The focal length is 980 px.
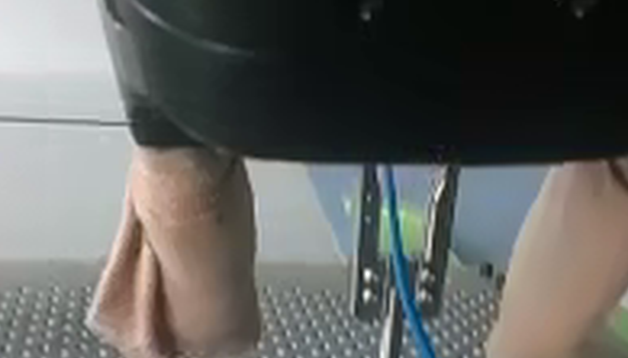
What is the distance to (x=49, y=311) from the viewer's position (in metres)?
0.594

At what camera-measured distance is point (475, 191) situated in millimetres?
960

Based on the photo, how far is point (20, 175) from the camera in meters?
1.090

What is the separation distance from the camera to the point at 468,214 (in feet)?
2.965

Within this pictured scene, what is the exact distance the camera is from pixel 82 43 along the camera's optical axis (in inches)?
51.19

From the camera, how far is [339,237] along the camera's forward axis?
81.3 centimetres

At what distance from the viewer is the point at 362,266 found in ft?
1.027

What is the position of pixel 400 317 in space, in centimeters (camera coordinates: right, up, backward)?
(2.8, -4.5, -31.3)

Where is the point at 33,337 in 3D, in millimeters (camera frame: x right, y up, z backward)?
(-159, -90, -554)

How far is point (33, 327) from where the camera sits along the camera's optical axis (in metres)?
0.565

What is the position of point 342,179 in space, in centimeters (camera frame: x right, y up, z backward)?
(2.9, 0.0, -97.5)

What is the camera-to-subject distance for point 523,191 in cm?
97.3
